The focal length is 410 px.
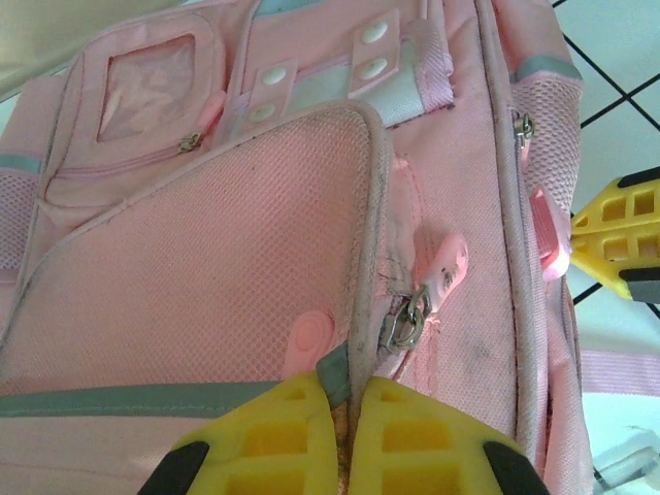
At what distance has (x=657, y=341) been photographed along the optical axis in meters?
0.27

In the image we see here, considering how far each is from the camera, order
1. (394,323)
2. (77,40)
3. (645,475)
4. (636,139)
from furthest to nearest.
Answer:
(77,40) → (636,139) → (645,475) → (394,323)

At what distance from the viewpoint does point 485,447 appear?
0.204 ft

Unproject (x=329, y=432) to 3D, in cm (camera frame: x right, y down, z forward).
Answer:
(0.0, 3.0, 6.7)

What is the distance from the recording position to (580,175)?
0.987ft

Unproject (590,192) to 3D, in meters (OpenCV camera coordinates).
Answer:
(0.193, -0.042, 0.297)

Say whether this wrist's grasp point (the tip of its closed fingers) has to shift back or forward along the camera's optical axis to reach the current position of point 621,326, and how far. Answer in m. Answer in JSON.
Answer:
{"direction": "forward", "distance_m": 0.176}

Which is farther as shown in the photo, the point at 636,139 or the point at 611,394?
the point at 636,139

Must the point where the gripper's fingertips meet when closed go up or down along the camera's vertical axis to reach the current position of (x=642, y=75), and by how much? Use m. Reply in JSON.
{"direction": "up", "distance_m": 0.172}

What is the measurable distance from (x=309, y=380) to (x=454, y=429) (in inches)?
1.27

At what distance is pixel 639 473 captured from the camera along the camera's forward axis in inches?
9.66

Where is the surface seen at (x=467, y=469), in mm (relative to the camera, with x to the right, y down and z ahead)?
(20, 31, 57)

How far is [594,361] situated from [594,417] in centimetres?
3.5

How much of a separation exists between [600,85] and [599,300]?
174 millimetres

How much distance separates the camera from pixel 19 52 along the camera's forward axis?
355 millimetres

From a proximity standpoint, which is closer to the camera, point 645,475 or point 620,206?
point 620,206

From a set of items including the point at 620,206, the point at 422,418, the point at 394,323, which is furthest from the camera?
the point at 620,206

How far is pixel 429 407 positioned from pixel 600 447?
0.826ft

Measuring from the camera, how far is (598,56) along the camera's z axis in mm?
327

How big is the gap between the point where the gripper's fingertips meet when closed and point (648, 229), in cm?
15.9

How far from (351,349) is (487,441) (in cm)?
3.4

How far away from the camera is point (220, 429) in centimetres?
6.7

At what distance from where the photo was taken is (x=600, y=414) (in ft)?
0.84

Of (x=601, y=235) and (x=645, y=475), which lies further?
(x=645, y=475)

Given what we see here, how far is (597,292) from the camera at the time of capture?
0.28 m

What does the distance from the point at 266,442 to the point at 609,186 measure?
19.5cm

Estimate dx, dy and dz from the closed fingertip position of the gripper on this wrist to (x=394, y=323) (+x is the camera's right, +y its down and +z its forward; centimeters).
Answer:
(1.5, -1.6, 0.7)
